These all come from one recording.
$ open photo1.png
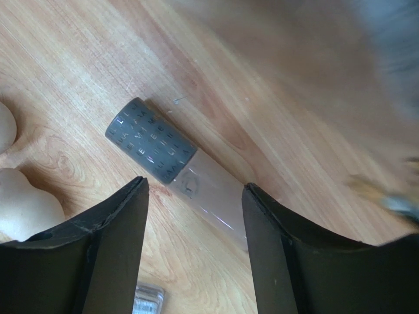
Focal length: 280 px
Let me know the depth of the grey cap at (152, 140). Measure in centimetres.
15.3

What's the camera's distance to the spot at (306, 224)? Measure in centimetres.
9.2

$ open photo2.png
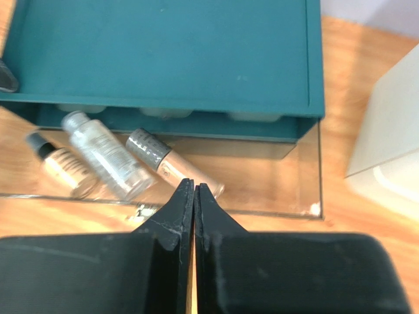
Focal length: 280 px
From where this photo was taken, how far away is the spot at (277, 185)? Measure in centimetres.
40.5

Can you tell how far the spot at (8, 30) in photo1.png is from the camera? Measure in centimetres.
16.5

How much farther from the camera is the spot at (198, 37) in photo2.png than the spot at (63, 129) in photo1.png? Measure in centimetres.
10.5

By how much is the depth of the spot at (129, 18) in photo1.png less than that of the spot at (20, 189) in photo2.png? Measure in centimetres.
24.5

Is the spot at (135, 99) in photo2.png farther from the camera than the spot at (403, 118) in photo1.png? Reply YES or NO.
YES

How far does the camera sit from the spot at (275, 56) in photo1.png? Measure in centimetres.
17.2

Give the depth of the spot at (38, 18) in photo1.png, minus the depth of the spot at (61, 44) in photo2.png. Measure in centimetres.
-12.2

